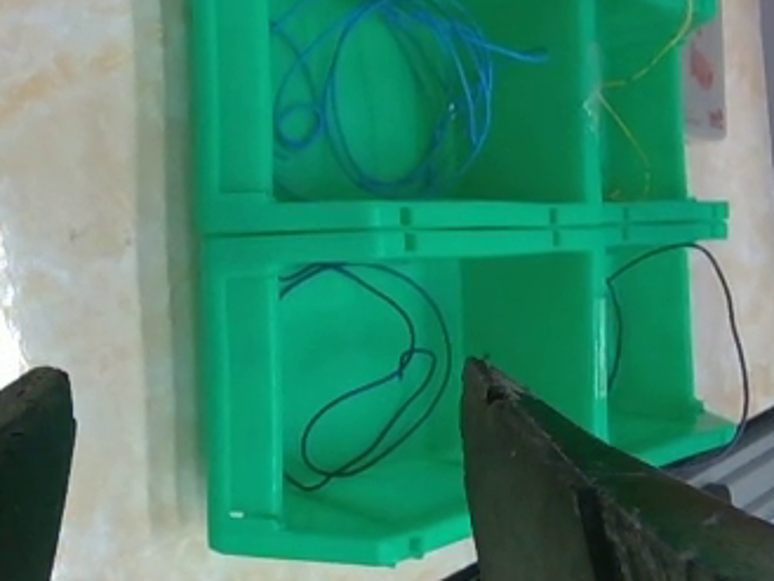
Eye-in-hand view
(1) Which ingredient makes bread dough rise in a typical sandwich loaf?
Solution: Yeast
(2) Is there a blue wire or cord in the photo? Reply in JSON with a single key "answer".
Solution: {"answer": "yes"}
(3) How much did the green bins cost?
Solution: Can't tell from the photo.
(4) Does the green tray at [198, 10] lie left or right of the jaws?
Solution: Left.
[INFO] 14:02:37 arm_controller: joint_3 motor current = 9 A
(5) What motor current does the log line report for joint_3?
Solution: The log line reports a motor current of 9 A for joint_3.
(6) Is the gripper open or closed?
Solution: The gripper is open.
